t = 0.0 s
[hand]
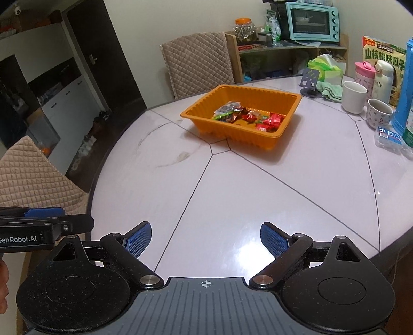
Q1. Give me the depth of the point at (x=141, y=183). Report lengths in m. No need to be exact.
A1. 0.45

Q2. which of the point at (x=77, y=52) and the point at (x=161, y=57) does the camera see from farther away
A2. point at (x=77, y=52)

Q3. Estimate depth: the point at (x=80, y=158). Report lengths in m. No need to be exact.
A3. 2.04

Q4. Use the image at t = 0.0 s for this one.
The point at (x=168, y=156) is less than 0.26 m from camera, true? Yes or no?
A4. No.

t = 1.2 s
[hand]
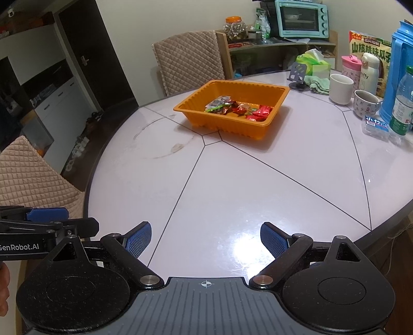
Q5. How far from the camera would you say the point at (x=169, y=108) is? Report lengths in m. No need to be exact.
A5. 0.67

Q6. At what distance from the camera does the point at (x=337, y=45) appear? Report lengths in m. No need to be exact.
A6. 0.93

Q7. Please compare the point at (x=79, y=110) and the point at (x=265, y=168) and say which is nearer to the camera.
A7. point at (x=265, y=168)

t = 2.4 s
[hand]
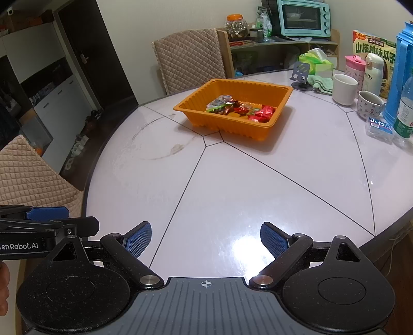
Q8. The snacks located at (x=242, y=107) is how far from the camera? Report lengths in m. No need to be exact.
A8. 0.50

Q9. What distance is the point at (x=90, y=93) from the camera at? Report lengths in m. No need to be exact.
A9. 2.55

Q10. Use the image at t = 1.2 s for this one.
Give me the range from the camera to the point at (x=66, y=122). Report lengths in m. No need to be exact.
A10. 2.01

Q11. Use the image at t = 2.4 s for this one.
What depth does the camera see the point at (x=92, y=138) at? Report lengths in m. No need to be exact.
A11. 2.25

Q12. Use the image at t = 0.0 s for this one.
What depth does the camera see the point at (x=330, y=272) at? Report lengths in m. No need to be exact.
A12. 0.05

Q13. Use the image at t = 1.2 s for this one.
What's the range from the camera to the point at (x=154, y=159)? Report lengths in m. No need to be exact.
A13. 0.49

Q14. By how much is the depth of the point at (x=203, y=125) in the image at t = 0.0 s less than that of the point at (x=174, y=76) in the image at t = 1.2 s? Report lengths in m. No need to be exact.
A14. 0.70

